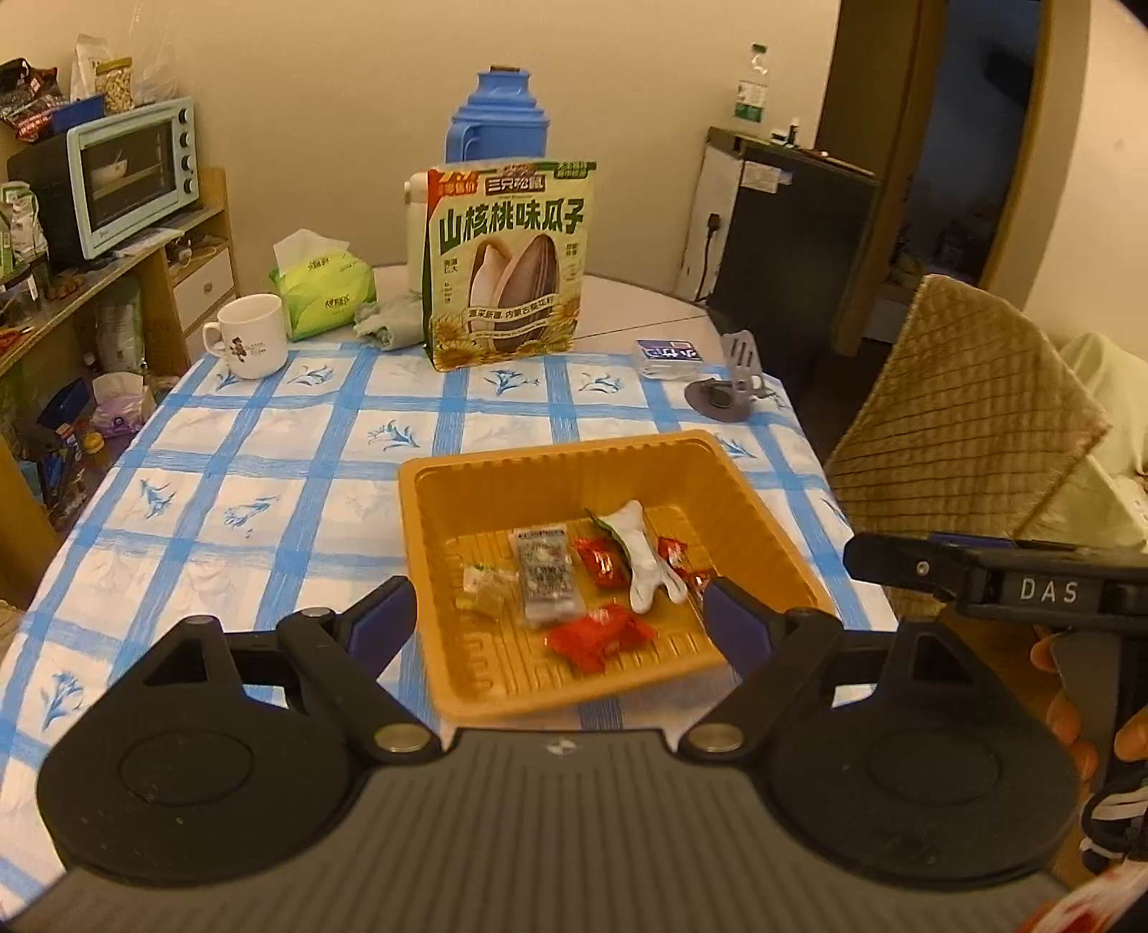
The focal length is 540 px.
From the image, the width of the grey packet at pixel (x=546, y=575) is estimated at 1.6 inches.
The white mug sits 21.0 inches from the camera.
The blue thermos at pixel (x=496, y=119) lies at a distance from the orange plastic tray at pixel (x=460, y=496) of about 18.0 inches.
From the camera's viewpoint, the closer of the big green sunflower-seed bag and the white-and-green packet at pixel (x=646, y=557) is the white-and-green packet.
